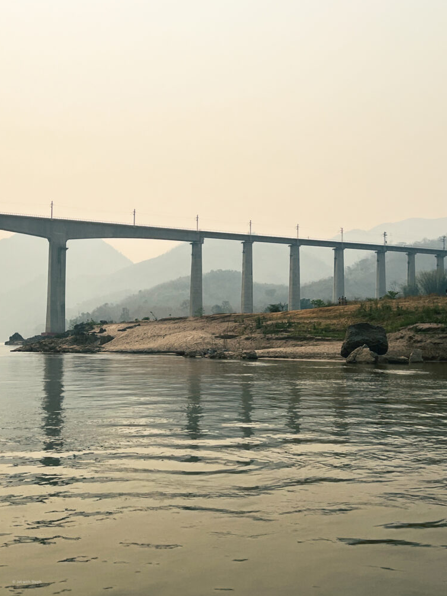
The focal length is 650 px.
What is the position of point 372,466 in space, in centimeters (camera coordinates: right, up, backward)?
(209, -237, -909)

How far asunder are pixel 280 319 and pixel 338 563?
54.9 metres

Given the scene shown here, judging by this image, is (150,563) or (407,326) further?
(407,326)

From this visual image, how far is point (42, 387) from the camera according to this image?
23621 mm

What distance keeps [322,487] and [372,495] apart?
0.63 metres

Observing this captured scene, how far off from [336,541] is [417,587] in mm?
1097

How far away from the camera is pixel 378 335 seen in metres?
38.3

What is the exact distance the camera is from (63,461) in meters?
9.51

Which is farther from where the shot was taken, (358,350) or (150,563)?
(358,350)

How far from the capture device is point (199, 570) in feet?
17.0

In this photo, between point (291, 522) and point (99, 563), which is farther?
point (291, 522)

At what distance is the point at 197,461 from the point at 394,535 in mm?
3995

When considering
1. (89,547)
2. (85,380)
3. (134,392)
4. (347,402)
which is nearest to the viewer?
(89,547)

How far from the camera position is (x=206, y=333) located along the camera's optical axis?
60601 millimetres

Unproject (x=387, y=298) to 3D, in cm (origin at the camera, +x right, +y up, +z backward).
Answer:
(1643, -4, -6492)

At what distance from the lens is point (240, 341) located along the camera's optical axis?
2142 inches

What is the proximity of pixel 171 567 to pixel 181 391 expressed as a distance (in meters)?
15.9

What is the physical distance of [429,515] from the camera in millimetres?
6689

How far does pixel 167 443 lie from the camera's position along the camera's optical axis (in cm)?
1108

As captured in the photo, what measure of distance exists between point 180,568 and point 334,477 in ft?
12.0

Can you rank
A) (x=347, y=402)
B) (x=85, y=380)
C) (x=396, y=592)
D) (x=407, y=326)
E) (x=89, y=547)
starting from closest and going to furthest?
(x=396, y=592)
(x=89, y=547)
(x=347, y=402)
(x=85, y=380)
(x=407, y=326)

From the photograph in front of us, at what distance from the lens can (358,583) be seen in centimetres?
491

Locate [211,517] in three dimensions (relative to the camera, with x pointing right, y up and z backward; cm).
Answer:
(-12, -223, -658)
